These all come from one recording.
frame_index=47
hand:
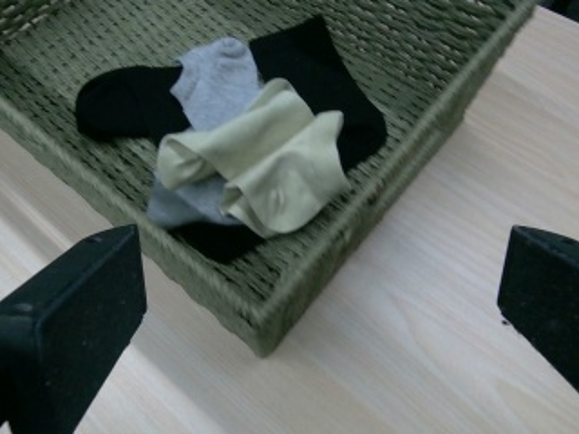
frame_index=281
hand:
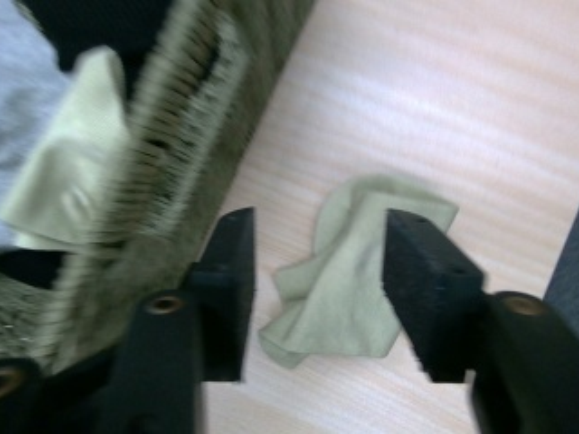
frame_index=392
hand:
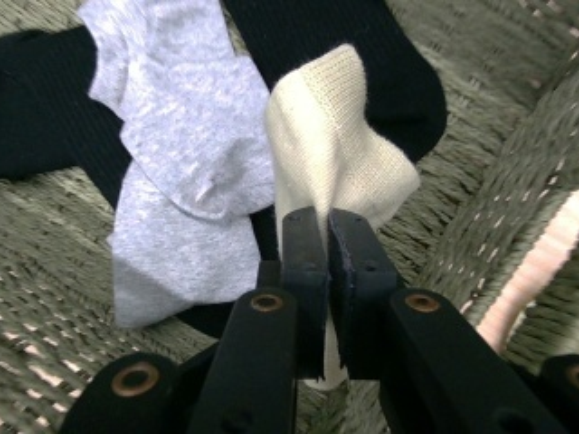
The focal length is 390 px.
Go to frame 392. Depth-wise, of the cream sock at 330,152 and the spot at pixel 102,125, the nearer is the cream sock at 330,152.
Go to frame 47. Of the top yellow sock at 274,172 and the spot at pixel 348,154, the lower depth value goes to the top yellow sock at 274,172.
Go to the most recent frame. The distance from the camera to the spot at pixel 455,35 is 20.2 cm.
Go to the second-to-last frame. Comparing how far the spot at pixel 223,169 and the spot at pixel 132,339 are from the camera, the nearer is the spot at pixel 132,339.
